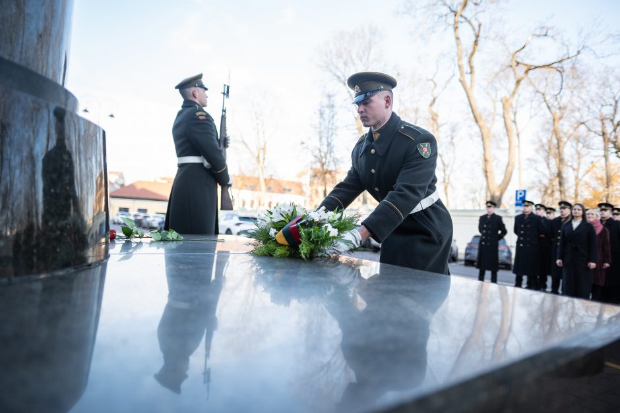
### Need to know how long the white flower bouquet is before moving on. In m, please. Digits only.
0.51

### What's the real length of the military peaked cap located at <369, 84>, longest dimension, in m? Digits only.
0.28

